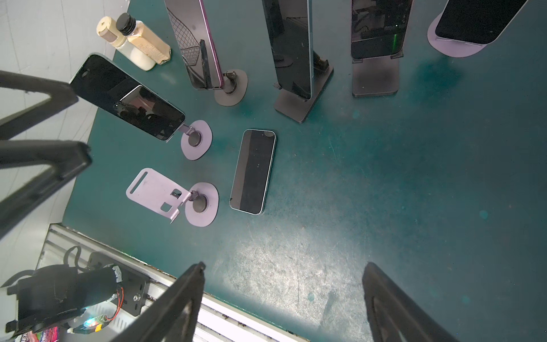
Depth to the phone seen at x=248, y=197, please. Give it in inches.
About 13.9 in.
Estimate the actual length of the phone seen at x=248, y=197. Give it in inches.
About 5.7 in.
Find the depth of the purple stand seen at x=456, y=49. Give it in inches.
About 11.4 in.
